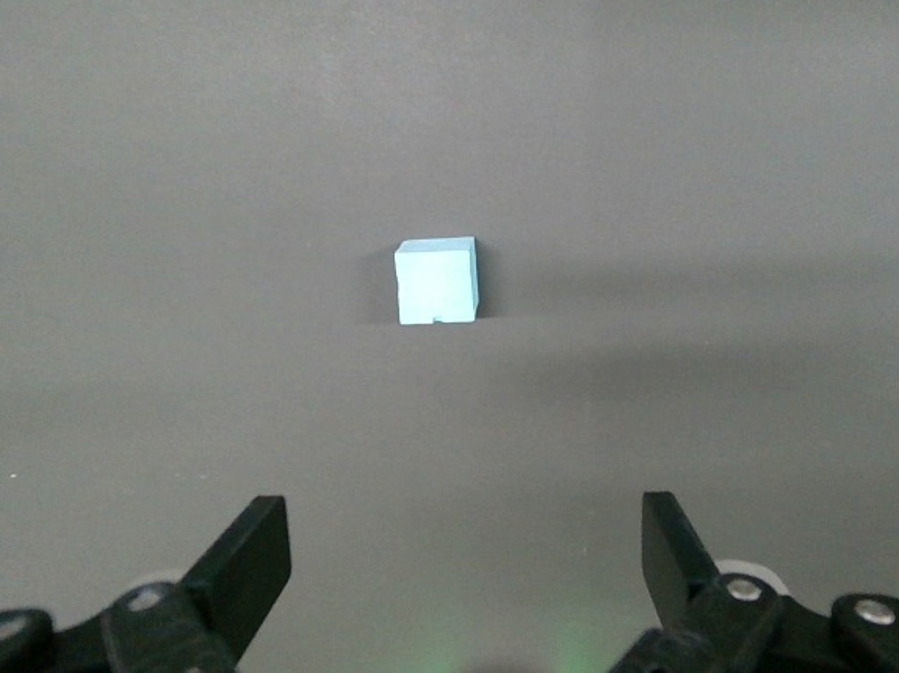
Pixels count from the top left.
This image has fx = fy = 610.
pointing line of jaws within 4.5cm of the light blue block
Reply YES or NO.
=> NO
Would moving the gripper 20cm in its pointing direction leave it still before the light blue block? Reply YES or NO.
=> YES
